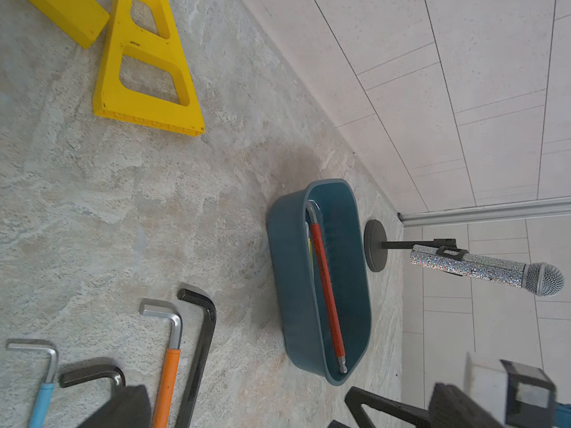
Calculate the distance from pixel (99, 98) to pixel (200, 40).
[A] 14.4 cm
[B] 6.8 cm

A

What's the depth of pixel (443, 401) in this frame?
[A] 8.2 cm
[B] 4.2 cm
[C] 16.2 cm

A

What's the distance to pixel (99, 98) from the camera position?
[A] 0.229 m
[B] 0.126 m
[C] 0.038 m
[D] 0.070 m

A

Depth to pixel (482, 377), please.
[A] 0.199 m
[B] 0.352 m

A

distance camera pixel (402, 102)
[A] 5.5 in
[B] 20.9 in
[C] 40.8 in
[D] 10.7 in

B

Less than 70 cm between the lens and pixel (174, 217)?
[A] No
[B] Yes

B

